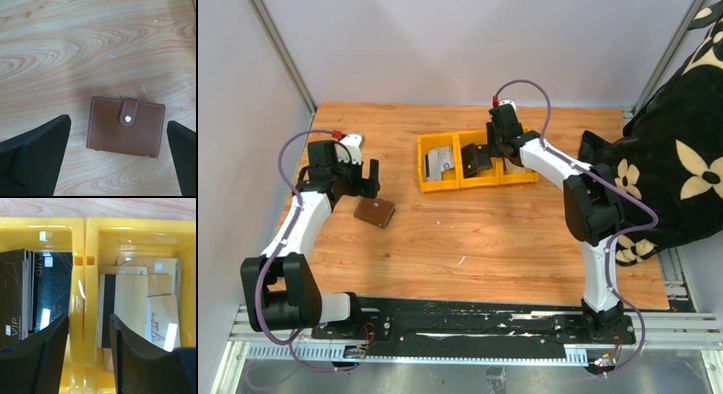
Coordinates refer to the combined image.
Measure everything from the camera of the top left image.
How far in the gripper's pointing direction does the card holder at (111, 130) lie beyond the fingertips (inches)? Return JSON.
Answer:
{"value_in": 1.7}
